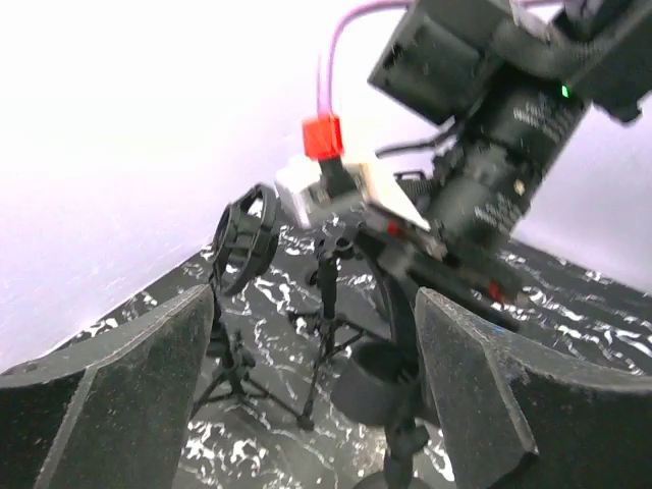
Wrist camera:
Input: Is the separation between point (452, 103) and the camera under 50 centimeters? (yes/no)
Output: yes
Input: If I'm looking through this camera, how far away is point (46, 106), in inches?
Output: about 18 inches
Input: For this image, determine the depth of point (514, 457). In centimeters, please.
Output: about 7 centimeters
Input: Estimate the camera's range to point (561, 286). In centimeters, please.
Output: about 65 centimeters
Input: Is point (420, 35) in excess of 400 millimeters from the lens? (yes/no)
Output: no
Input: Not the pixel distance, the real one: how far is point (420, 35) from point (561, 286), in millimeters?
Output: about 592 millimeters
